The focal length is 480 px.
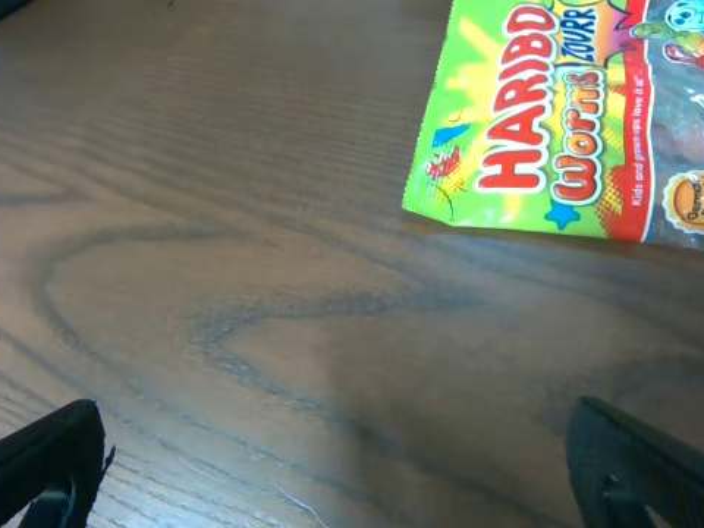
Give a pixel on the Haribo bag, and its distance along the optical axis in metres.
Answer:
(610, 125), 0.191 metres

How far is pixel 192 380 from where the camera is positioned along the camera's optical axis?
18.6 centimetres

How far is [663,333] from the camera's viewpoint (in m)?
0.174

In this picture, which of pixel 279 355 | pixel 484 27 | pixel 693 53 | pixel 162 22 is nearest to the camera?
pixel 279 355

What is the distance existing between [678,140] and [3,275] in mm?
297

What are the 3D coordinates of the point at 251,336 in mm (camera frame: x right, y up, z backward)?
(-41, -29, -191)

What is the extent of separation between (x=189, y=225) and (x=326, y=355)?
0.091m

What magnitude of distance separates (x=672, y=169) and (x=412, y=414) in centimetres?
13.2

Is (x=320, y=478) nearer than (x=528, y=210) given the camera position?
Yes

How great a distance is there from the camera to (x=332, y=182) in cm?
21.9

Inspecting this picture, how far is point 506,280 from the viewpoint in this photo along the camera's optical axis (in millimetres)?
189

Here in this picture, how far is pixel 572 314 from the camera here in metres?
0.180

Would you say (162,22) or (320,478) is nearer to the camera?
(320,478)

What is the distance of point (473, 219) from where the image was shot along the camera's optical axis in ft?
0.646

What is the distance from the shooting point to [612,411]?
87 mm

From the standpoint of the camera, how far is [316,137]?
9.14 inches

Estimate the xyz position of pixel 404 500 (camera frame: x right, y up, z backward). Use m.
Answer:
(0.017, -0.079, -0.160)

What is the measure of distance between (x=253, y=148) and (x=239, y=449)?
14.0cm
